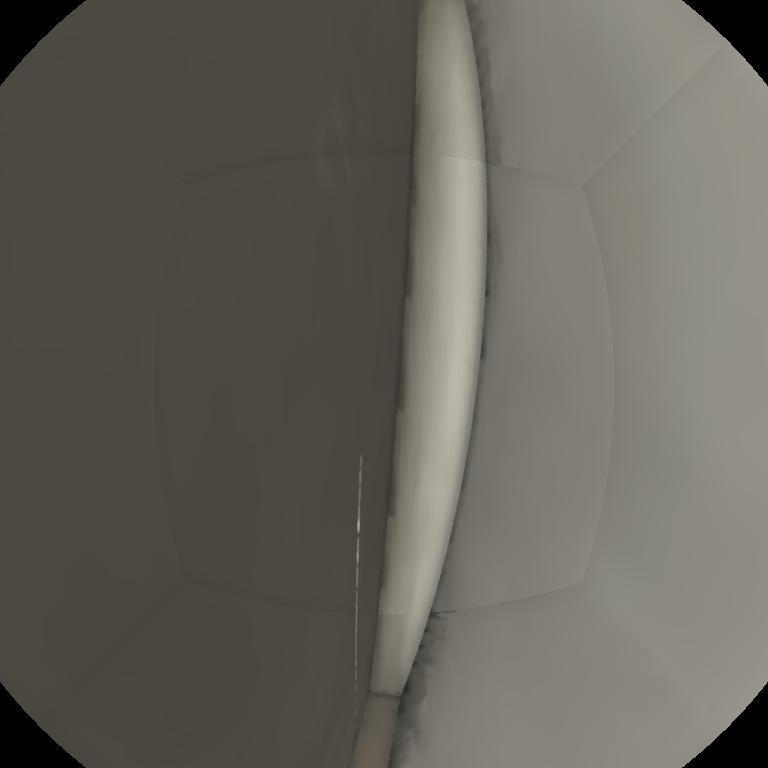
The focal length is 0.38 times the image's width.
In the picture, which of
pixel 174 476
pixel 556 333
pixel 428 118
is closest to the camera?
pixel 174 476

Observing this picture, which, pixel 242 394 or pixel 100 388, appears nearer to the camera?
pixel 100 388

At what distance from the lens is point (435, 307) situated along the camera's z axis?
422 mm

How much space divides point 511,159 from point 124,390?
353 millimetres

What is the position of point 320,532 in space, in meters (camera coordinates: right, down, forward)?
(-0.030, 0.070, 0.124)

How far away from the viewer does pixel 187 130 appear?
28 mm

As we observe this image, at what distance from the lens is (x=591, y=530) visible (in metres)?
0.09

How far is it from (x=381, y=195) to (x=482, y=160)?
33.3 cm

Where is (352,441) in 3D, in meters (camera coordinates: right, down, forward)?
(-0.019, 0.035, 0.176)

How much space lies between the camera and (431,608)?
522 mm

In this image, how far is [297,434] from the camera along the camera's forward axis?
0.311ft

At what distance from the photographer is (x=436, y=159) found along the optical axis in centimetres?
37.5

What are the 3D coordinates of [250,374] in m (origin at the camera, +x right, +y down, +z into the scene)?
(-0.032, -0.002, 0.065)

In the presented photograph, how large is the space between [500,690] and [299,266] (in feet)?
0.85

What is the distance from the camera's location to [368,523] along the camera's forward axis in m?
0.27

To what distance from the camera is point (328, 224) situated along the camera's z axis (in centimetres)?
9.9

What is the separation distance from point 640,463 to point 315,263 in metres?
0.13

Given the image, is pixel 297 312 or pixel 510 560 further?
pixel 510 560

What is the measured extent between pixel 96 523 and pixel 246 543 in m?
0.05

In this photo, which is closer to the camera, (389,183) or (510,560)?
(510,560)

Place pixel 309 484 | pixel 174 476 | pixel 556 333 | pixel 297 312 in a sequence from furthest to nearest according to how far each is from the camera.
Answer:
pixel 556 333 → pixel 309 484 → pixel 297 312 → pixel 174 476

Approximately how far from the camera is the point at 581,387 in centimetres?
12.3

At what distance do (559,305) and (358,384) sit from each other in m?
0.13
